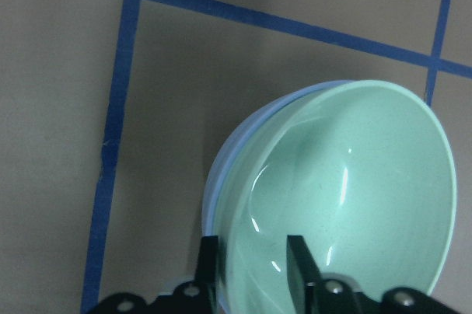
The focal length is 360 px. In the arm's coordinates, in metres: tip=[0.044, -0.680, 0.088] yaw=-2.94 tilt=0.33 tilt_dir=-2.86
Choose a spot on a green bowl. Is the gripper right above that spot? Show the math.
Green bowl: pixel (348, 170)
Going straight down, the gripper lands at: (202, 204)
Gap right in the image ≈ 0.098 m
Gap up in the image ≈ 0.019 m
Image right, in the arm's axes = (cos(yaw), sin(yaw)) = (cos(-2.94), sin(-2.94)) = (-0.980, -0.200)
Image up, in the arm's axes = (-sin(yaw), cos(yaw)) = (0.200, -0.980)
Move = gap right × image right + gap up × image up = 0.098 × (-0.980, -0.200) + 0.019 × (0.200, -0.980) = (-0.092, -0.038) m
Target = tip + move = (0.044, -0.680) + (-0.092, -0.038) = (-0.048, -0.718) m
Distance to move = √((-0.092)² + (-0.038)²) = 0.100 m
Lined up (within 0.02 m)? 0.100 ≥ 0.02, so no
